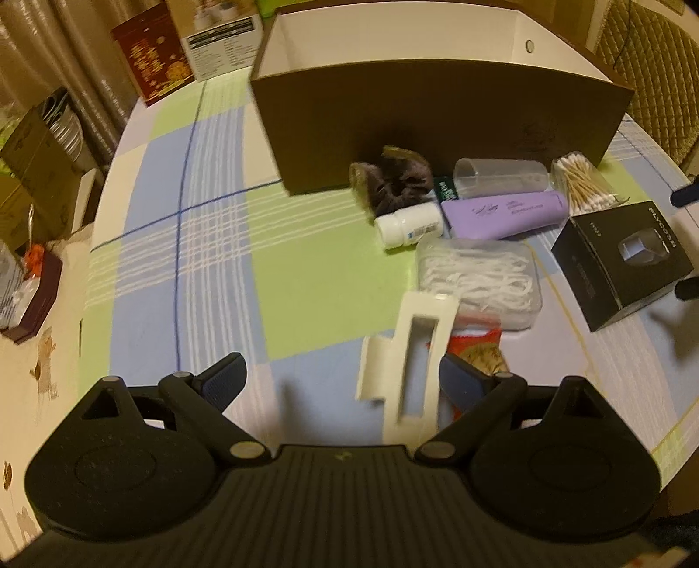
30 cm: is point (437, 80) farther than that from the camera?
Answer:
no
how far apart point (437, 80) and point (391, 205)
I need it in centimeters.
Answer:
10.4 cm
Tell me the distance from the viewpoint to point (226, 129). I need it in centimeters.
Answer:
35.9 cm
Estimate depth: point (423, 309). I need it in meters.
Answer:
0.173 m
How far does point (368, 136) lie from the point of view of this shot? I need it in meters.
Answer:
0.239 m
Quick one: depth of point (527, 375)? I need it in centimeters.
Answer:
19.0 cm
